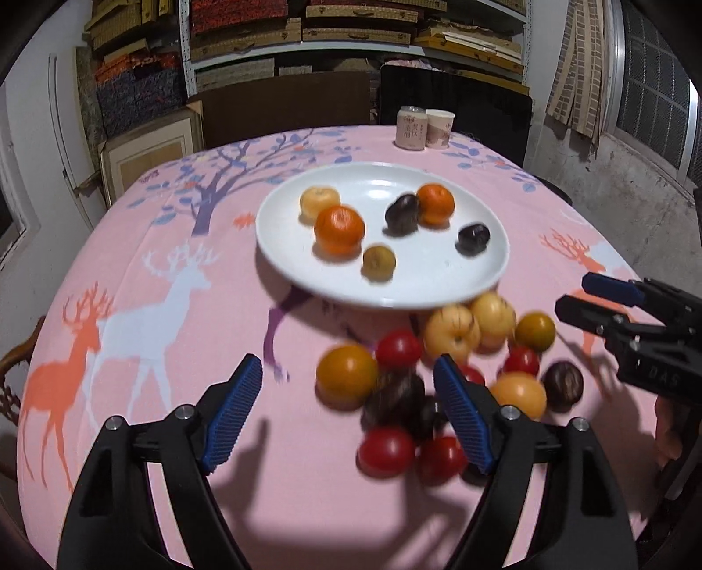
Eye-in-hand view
What's the depth of the point at (491, 225) in this frame (millimetres)?
Depth: 259 mm.
closer one? the point at (415, 404) / the point at (483, 321)
The nearer one is the point at (415, 404).
Report the depth value at the point at (131, 345). I need it in millimetres.
The depth is 176 mm.
Which one is more distant from the lens: the point at (287, 372) or the point at (255, 186)?
Probably the point at (255, 186).
What depth would a depth sensor at the camera report for the point at (276, 175) (millimetres)?
It's roughly 398 mm from the lens.
What distance separates the point at (287, 372) from the point at (491, 225) (millimetres)?
About 250 mm, straight-line.
